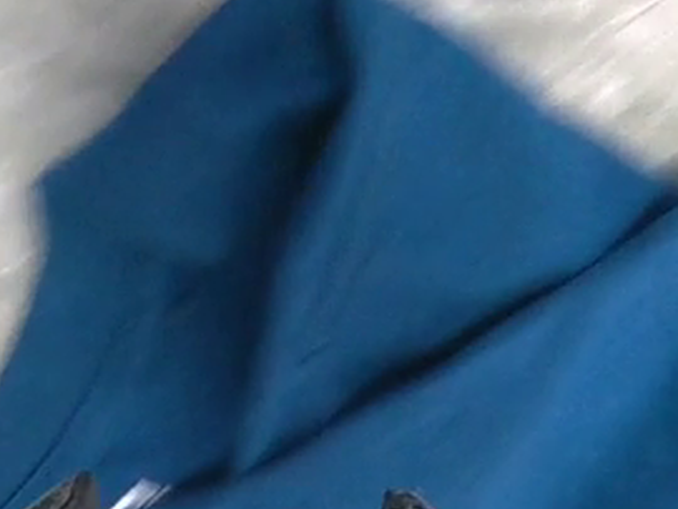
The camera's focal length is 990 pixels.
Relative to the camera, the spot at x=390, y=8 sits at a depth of 17.4 centimeters.
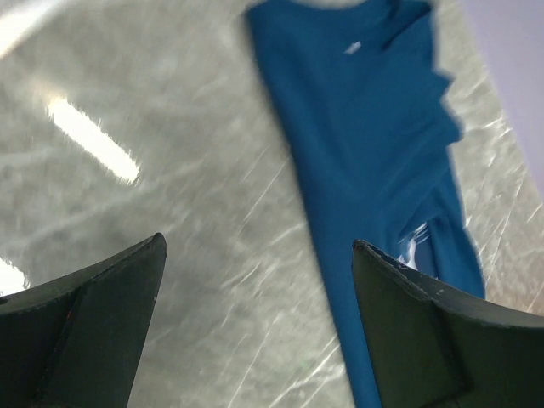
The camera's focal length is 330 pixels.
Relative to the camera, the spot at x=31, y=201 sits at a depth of 20.4 centimeters.
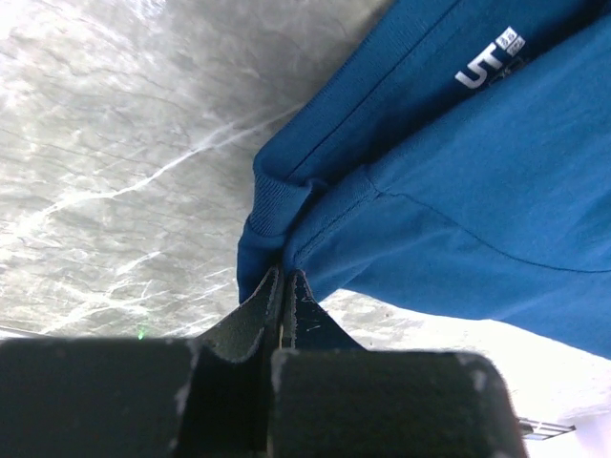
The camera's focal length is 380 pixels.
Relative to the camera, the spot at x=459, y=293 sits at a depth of 23.3 centimeters.
